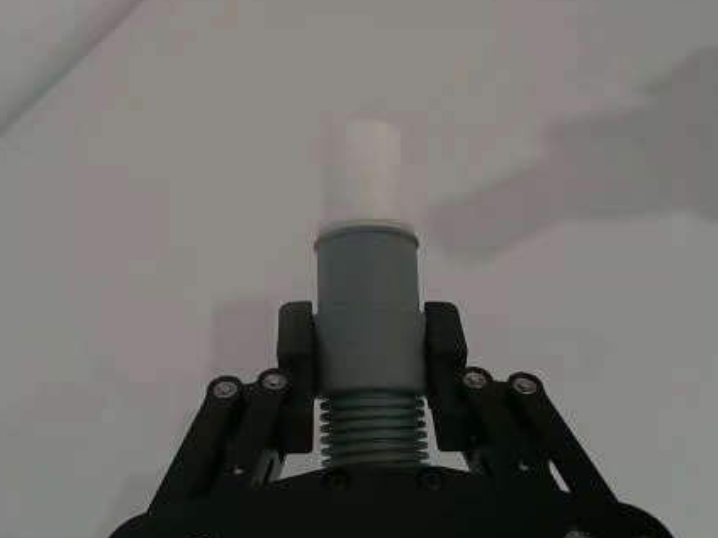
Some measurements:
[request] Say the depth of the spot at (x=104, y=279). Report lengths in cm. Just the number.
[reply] 31.9
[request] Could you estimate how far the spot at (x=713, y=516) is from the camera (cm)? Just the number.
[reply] 21.1
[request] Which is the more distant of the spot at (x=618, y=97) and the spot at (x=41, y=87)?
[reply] spot at (x=41, y=87)
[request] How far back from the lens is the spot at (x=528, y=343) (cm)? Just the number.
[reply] 25.7
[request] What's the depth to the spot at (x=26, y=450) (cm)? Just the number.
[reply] 28.7
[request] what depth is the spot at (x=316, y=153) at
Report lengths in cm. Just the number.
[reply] 32.9
